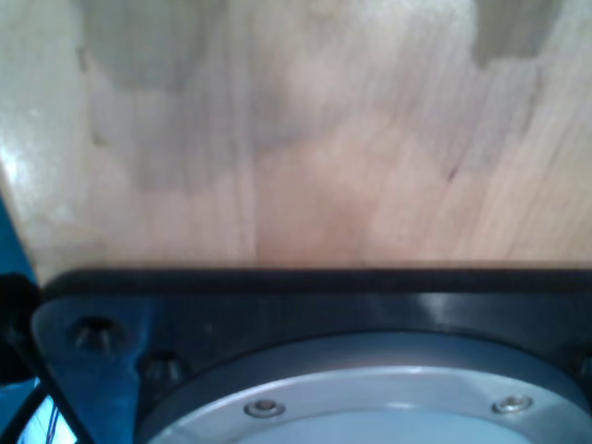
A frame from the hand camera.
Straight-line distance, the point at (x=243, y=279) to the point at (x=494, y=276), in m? 0.05 meters
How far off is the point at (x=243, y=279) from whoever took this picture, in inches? 5 inches
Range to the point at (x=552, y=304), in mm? 132 millimeters
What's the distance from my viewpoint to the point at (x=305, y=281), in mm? 132 millimeters
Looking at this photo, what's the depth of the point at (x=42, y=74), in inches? 4 inches
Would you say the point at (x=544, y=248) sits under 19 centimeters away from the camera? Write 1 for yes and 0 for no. 1
